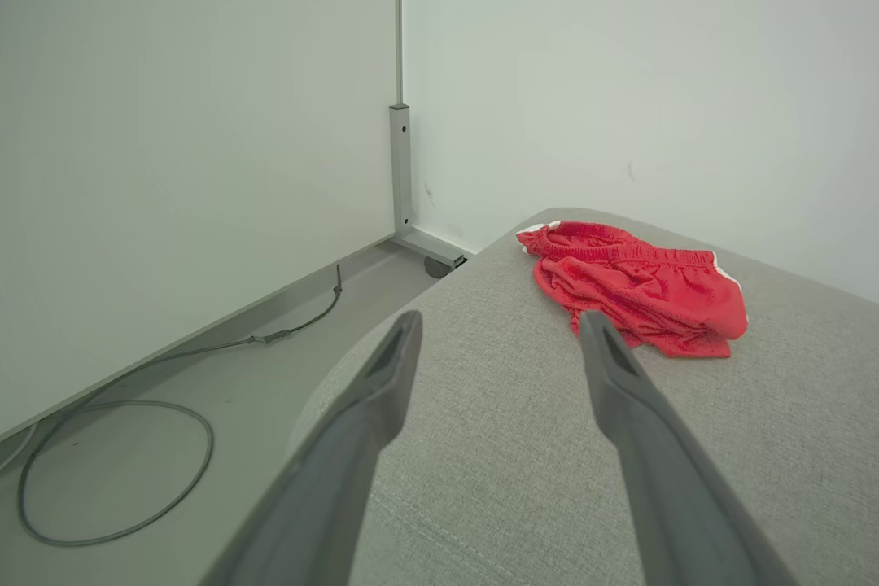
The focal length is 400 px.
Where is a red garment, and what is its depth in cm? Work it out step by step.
Location: (669, 298)
Edges: (535, 267), (747, 316)
Size in the image = sqrt((747 - 535)^2 + (316 - 267)^2) = 218 px
Actual size: about 18.1 cm
Depth = focal length * actual size / size in the image = 400 * 18.1 / 218 = 33.2 cm
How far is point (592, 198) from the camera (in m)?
0.743
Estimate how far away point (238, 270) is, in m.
0.680
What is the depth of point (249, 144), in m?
0.611
